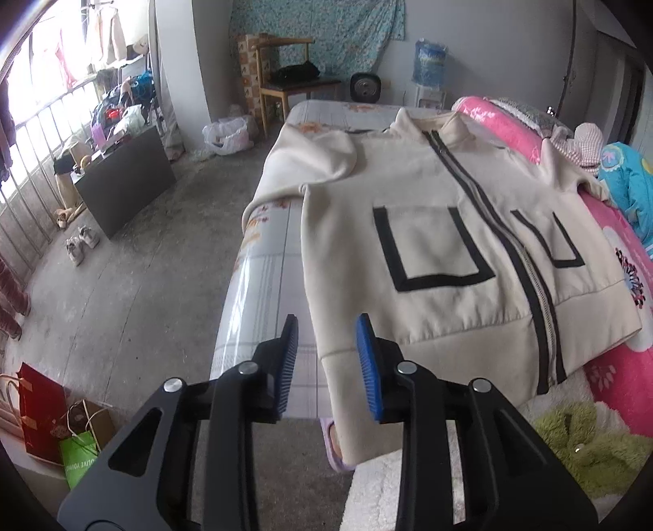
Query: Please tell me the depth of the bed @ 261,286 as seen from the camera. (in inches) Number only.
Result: 9.1
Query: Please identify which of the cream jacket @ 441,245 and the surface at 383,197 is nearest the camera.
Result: cream jacket @ 441,245
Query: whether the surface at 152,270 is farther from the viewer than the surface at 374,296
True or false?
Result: True.
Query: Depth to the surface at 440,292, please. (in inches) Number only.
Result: 8.6
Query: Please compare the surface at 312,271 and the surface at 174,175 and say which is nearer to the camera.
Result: surface at 312,271
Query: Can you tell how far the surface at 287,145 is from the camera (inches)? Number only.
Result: 16.9
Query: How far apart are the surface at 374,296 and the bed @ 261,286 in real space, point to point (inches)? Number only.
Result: 4.2
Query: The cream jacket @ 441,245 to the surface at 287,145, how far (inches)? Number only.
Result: 13.0
